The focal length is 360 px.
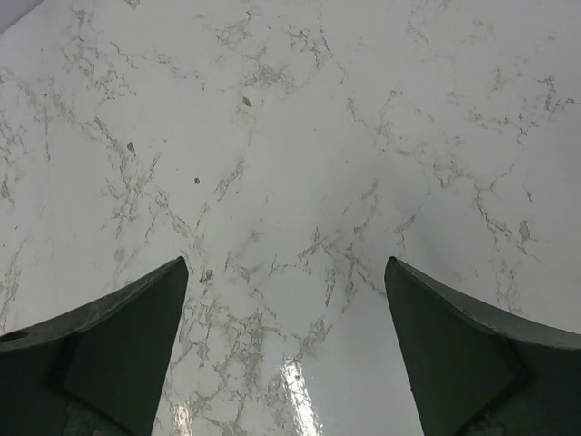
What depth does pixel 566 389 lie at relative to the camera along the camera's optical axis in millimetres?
54

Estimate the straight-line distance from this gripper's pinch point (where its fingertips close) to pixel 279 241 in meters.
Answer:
0.110

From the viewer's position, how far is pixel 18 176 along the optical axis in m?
0.402

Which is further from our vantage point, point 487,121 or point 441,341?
point 487,121

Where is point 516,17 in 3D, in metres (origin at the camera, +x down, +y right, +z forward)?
(-0.136, 0.154, 0.237)

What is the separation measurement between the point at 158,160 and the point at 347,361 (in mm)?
237

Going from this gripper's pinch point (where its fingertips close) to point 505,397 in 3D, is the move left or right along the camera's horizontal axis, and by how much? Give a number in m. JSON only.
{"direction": "right", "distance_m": 0.044}

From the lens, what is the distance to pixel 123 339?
9.4 cm

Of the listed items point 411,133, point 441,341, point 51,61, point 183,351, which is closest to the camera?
point 441,341

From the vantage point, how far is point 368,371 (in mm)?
214

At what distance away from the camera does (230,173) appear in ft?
0.956

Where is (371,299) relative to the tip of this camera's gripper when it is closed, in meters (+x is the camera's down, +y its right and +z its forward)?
(0.030, 0.054, 0.076)

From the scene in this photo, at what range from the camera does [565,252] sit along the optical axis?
0.633 feet

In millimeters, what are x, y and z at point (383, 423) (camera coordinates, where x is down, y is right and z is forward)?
(119, 55, 204)

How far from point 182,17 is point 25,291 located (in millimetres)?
319

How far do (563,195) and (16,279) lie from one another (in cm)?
46.7

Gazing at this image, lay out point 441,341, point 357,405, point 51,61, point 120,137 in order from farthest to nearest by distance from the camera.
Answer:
1. point 51,61
2. point 120,137
3. point 357,405
4. point 441,341

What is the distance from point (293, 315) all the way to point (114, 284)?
0.552 feet

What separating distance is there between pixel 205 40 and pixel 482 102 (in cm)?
25.8

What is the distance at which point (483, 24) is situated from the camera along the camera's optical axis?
244 millimetres

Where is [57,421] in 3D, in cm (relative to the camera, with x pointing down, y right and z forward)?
(4.0, -4.6, 7.0)

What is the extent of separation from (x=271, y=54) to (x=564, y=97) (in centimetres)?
21.7

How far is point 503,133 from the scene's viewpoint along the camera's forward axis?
0.221 meters

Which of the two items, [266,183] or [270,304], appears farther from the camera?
[266,183]

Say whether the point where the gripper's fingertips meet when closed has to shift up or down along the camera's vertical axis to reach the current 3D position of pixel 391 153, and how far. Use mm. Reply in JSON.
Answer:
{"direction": "up", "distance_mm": 66}

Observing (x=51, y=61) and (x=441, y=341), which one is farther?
(x=51, y=61)

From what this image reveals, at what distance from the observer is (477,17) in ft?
0.812
